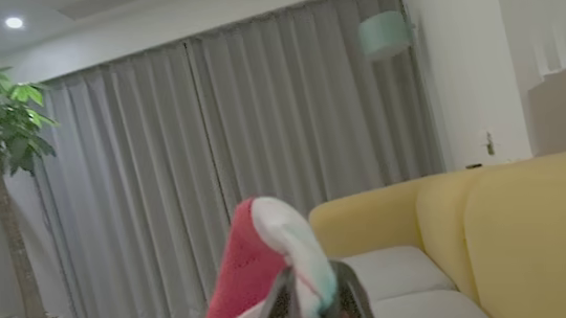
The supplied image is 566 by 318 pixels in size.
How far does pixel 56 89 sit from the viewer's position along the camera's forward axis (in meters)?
3.997

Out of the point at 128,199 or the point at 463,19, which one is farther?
the point at 128,199

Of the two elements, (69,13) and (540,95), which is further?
(69,13)

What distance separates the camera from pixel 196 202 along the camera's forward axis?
12.442 feet

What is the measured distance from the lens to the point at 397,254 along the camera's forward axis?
7.743 ft

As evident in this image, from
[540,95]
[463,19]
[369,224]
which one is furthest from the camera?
[369,224]

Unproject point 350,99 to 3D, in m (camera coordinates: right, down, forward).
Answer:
(0.472, -0.401, 3.682)

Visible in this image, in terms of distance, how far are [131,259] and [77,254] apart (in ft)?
1.382

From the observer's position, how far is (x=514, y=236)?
0.974 metres

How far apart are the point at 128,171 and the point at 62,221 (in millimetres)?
639

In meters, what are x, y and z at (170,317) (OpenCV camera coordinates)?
(-0.837, 1.176, 3.755)

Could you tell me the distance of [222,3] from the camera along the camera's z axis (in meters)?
3.788

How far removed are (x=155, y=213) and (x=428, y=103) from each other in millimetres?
2093

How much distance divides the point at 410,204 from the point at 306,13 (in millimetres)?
1707

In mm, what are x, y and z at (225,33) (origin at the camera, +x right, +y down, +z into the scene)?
(-394, -860, 3838)

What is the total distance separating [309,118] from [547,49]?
2.196m

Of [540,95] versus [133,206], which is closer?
[540,95]

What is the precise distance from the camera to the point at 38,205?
3.902 metres

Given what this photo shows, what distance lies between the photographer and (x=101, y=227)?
3.878 meters

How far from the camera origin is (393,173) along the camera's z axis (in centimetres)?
360.3

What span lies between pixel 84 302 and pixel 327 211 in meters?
2.164

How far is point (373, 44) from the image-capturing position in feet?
10.164

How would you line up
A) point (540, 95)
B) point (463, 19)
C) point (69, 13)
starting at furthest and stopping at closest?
point (69, 13)
point (463, 19)
point (540, 95)
